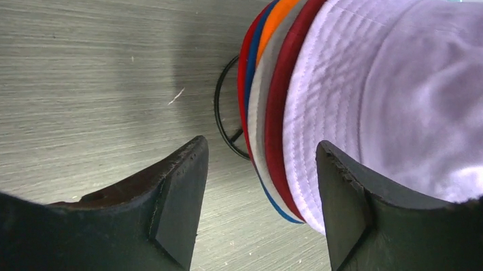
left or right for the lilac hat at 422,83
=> Right
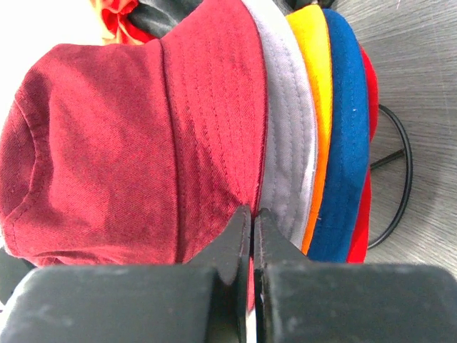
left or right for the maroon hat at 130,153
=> Left
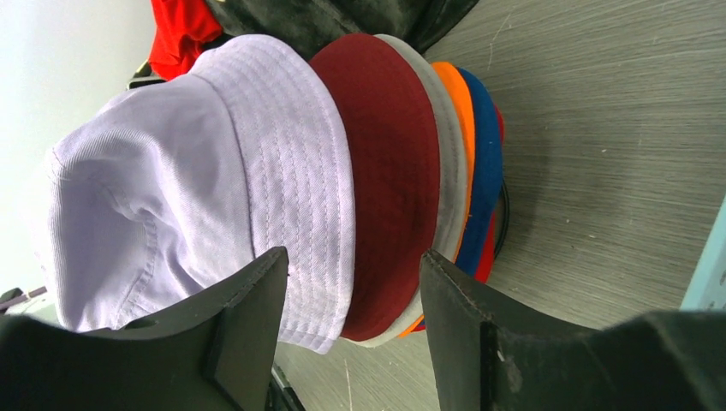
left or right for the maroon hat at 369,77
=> Right
